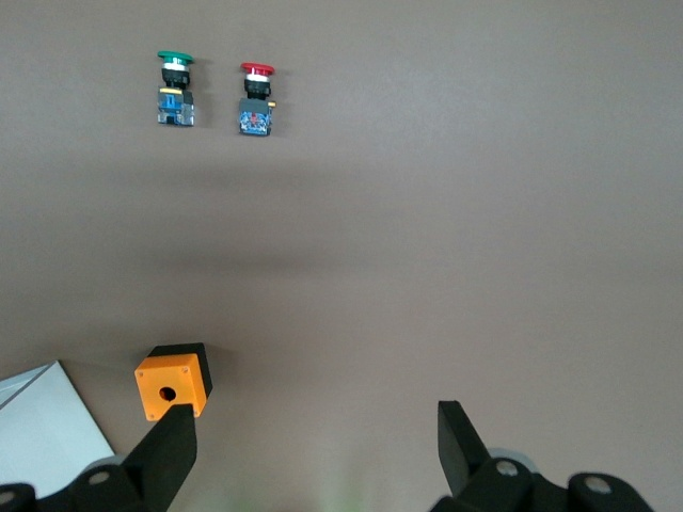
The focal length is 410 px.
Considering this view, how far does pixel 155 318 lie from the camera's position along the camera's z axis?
57.3 centimetres

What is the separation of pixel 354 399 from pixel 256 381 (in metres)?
0.148

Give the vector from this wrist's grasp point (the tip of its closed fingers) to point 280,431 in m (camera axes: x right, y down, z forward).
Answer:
(-0.087, 0.207, 0.466)

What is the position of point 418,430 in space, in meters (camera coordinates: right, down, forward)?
(0.116, 0.267, 0.635)

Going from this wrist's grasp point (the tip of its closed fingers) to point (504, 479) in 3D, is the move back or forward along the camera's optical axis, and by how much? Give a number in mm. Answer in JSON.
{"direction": "back", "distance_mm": 65}

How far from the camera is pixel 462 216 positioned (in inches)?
21.29

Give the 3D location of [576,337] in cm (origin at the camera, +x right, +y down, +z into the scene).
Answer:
(33.8, 11.6, 59.4)

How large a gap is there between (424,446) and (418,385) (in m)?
0.112

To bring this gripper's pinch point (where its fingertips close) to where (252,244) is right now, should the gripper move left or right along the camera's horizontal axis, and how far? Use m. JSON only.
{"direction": "left", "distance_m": 0.110}

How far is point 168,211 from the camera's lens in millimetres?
532

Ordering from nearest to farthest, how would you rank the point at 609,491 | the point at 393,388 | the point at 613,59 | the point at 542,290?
the point at 609,491 → the point at 613,59 → the point at 542,290 → the point at 393,388

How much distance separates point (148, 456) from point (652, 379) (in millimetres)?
733

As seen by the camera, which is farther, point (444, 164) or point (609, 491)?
point (444, 164)

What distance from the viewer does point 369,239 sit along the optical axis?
54.7 cm

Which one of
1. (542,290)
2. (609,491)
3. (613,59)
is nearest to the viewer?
(609,491)

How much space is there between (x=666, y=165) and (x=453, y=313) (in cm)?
33.2

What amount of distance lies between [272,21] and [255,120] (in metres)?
0.114

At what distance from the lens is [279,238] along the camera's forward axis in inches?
21.45

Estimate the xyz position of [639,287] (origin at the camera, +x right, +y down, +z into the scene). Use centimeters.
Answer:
(41.5, 4.2, 57.4)

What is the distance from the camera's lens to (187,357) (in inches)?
21.49

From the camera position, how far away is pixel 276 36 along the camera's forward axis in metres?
0.477

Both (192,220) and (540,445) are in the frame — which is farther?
(540,445)

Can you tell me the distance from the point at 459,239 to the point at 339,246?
159 mm

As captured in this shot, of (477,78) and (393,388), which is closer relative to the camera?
(477,78)

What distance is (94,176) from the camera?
20.35 inches

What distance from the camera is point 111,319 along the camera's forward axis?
0.572m

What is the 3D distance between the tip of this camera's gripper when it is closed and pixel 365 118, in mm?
412
